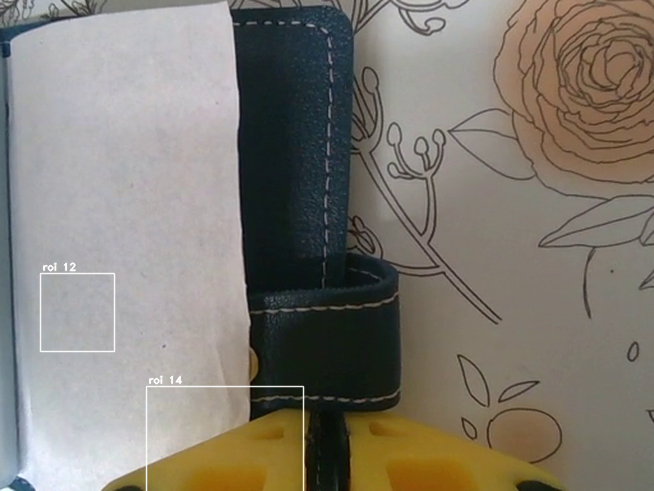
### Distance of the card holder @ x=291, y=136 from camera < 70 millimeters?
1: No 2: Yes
1: No

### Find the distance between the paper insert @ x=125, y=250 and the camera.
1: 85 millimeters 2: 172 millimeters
1: 85 millimeters

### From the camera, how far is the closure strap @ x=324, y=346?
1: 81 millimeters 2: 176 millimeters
1: 81 millimeters

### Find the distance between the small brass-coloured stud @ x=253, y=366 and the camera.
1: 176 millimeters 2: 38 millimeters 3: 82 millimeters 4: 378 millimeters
3: 82 millimeters

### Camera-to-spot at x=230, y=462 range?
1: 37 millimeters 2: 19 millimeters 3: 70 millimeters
3: 70 millimeters

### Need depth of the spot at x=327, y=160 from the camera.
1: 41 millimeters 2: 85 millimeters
2: 85 millimeters

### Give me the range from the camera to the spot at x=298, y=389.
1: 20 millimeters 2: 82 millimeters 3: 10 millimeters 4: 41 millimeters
2: 82 millimeters

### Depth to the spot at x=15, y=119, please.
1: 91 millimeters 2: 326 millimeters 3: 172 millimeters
1: 91 millimeters

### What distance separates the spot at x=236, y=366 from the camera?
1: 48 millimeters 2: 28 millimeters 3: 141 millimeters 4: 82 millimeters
4: 82 millimeters

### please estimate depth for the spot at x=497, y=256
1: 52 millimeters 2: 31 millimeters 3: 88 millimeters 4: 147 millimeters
3: 88 millimeters

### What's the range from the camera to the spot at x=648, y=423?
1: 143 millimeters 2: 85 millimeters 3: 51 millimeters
2: 85 millimeters

